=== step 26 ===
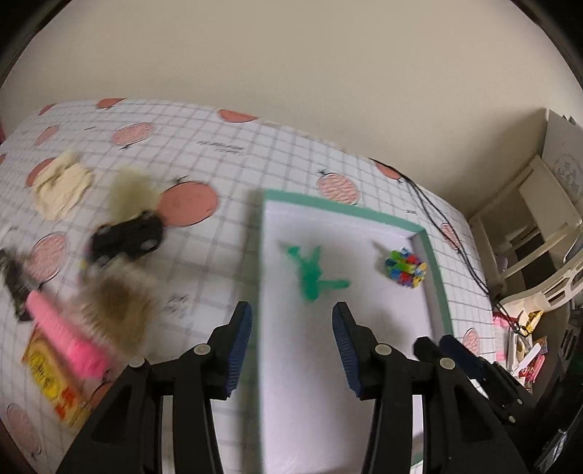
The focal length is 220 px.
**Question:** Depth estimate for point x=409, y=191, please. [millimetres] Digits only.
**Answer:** 374

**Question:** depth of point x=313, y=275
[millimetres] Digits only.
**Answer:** 213

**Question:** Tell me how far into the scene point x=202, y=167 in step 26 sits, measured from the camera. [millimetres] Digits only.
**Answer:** 247

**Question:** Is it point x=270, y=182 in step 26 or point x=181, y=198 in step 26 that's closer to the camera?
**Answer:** point x=181, y=198 in step 26

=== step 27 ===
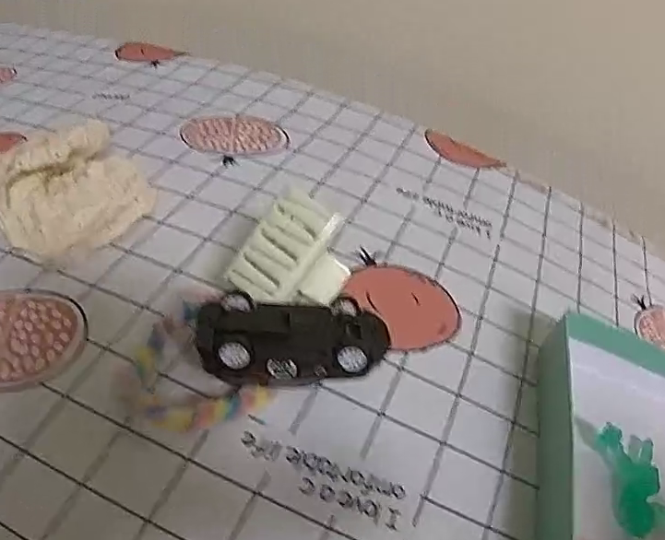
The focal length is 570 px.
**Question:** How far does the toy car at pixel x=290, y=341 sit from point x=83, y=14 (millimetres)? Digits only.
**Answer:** 513

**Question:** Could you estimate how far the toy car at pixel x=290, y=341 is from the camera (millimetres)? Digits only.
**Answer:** 209

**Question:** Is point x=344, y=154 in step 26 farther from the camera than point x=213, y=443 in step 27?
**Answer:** yes

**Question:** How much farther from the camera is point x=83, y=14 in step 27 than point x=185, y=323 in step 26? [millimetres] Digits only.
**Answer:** 366

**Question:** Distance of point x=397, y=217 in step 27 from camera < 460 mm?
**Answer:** yes

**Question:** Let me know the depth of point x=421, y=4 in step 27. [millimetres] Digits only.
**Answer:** 440

